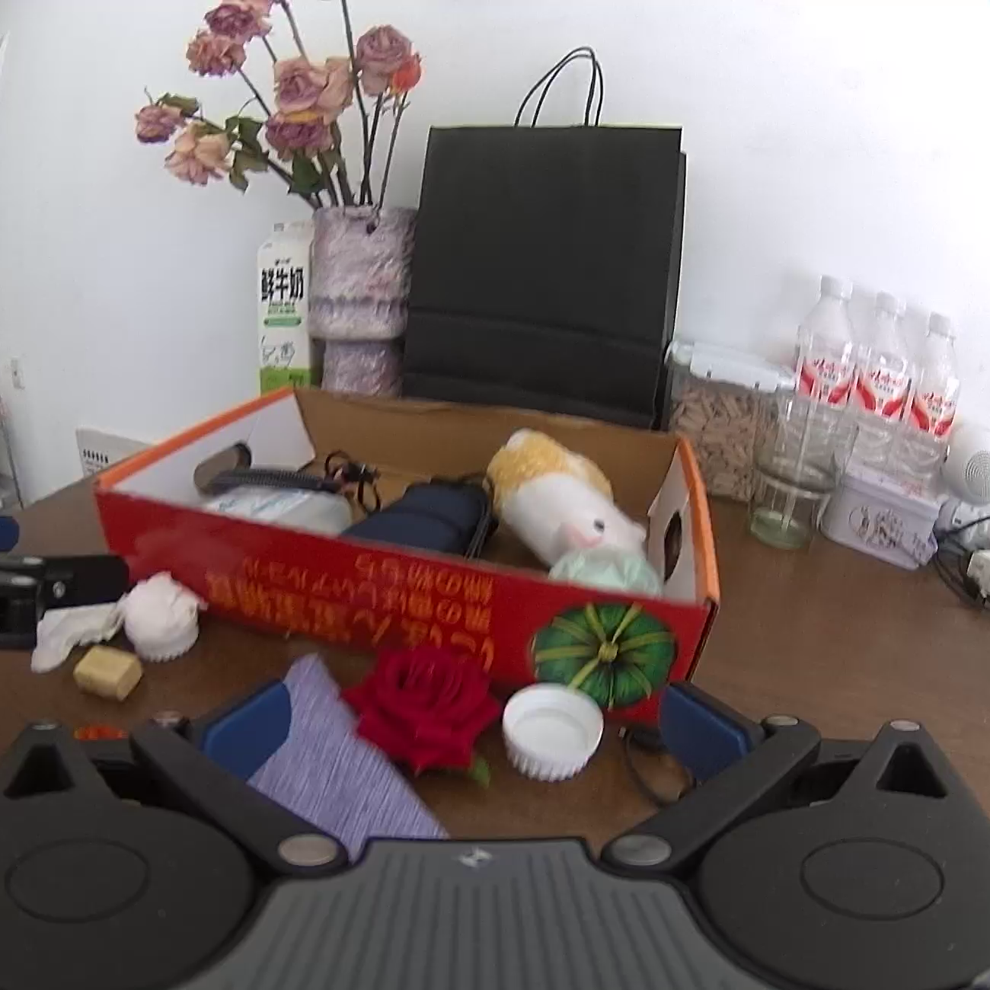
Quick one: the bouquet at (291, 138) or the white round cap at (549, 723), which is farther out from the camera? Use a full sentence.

Checking the white round cap at (549, 723) against the bouquet at (291, 138), the farther from the camera turns out to be the bouquet.

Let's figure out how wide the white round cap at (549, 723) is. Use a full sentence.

Measured across, the white round cap at (549, 723) comes to 4.0 centimetres.

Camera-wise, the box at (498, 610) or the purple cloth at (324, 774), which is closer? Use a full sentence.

The nearer to the camera, of the box at (498, 610) and the purple cloth at (324, 774), is the purple cloth.

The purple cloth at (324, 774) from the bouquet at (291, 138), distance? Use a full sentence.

distance from the purple cloth at (324, 774) to the bouquet at (291, 138) is roughly 53.3 centimetres

